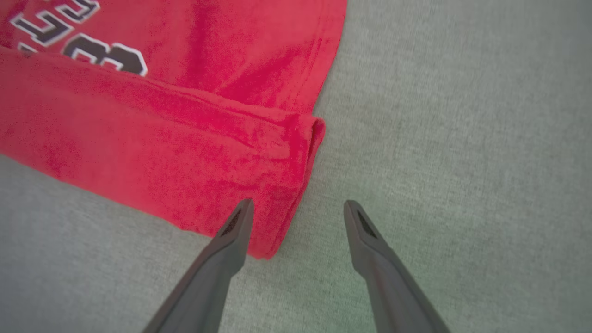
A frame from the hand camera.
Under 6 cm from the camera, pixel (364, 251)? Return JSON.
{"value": false}

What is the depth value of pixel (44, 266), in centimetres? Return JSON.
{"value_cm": 15}

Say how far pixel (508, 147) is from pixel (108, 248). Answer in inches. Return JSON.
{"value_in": 11}

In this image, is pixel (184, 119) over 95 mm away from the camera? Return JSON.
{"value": true}

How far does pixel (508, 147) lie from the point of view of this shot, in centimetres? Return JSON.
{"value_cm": 15}

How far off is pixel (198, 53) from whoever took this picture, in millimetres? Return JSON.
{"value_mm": 165}

